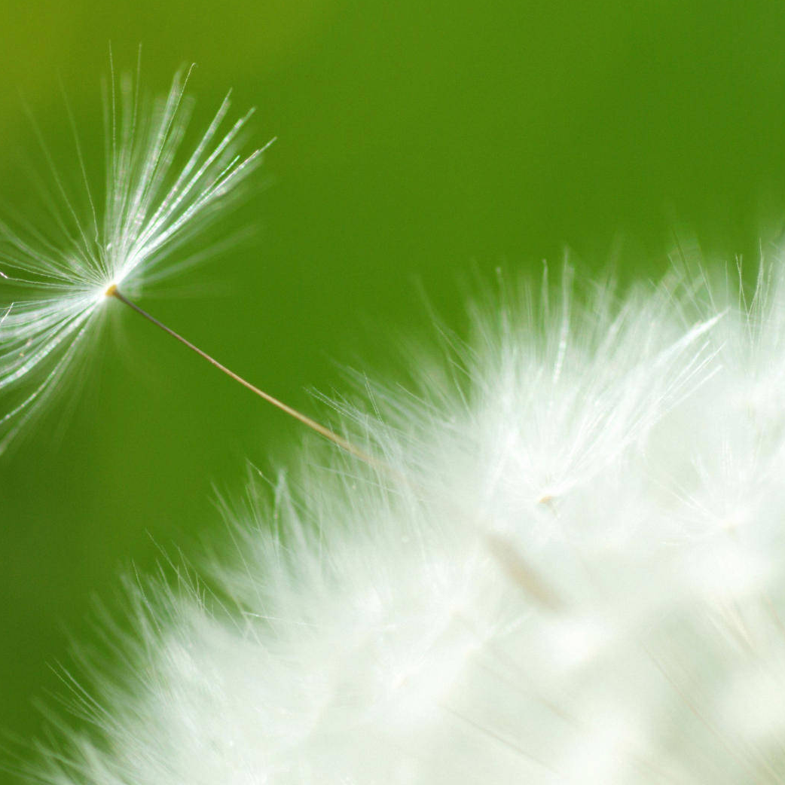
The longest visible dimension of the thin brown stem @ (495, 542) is 1.1 centimetres.
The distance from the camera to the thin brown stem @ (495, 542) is 3.8 centimetres.
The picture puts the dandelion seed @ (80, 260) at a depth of 4.1 centimetres.
